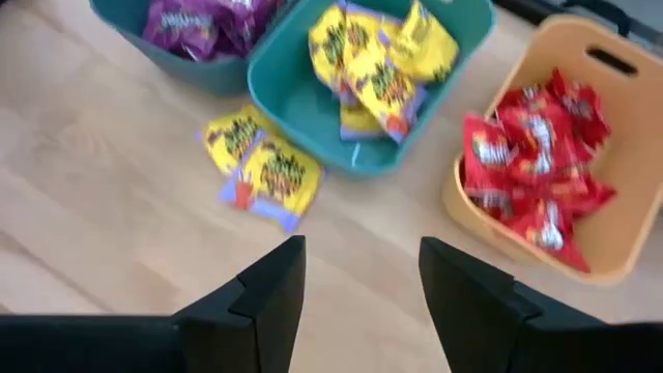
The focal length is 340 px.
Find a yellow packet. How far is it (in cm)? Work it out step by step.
Pixel: (270, 188)
Edges: (240, 162), (309, 203)
Size in pixels = √((309 - 240)² + (203 - 162)²) = 80 px
Physical size ≈ 7.6 cm
Distance from the camera = focal length × physical size / size in pixels = 340 × 7.6 / 80 = 32.3 cm
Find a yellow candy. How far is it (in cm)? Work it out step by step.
Pixel: (425, 47)
Edges: (409, 76), (438, 23)
Size in pixels = √((438 - 409)² + (76 - 23)²) = 60 px
Physical size ≈ 5.6 cm
Distance from the camera = focal length × physical size / size in pixels = 340 × 5.6 / 60 = 31.7 cm
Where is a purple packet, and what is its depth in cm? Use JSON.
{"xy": [180, 30], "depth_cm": 32.3}
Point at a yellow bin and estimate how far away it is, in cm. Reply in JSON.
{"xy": [613, 231], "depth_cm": 26.6}
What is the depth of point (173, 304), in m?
0.301
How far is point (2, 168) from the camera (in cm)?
32.7
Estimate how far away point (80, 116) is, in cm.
34.1
